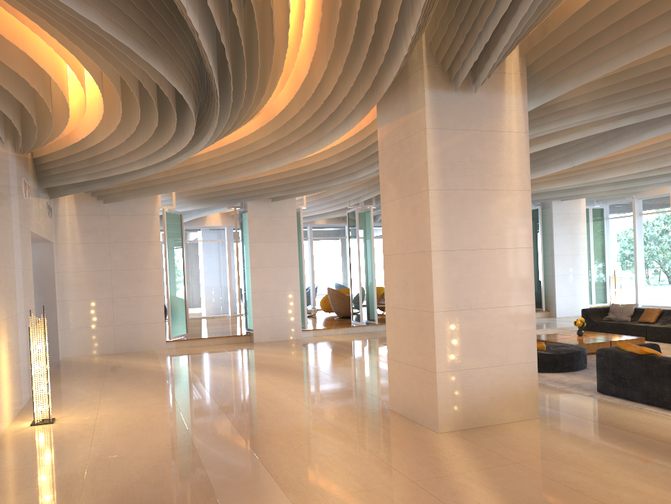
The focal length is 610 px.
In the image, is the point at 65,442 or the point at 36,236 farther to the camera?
the point at 36,236

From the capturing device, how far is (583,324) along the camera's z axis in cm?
1174

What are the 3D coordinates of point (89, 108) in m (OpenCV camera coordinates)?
(-3.63, -2.11, 9.29)

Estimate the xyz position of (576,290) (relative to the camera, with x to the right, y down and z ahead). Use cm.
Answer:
(738, 118, 1852)

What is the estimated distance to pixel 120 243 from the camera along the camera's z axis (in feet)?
48.0

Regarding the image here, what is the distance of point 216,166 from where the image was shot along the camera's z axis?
11554 mm

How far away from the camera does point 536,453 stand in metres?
5.38

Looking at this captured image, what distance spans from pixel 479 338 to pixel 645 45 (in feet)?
10.3

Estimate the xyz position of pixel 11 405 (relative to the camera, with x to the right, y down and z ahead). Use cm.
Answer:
(-409, 194, 778)

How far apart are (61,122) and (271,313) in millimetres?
7511

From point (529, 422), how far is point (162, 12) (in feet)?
17.3

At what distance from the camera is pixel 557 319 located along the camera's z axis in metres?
17.8

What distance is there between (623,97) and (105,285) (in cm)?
1167

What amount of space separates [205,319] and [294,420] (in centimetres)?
1528

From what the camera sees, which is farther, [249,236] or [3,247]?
[249,236]

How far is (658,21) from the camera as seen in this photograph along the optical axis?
516 cm

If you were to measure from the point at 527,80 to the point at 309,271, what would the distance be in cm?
1732

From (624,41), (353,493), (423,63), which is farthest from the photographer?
(423,63)

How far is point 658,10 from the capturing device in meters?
4.99

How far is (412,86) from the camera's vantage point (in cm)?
654

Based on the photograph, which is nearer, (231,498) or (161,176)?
(231,498)

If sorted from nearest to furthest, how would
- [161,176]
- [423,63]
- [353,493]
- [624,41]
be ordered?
[353,493], [624,41], [423,63], [161,176]

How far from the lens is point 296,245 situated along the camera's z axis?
51.5 feet
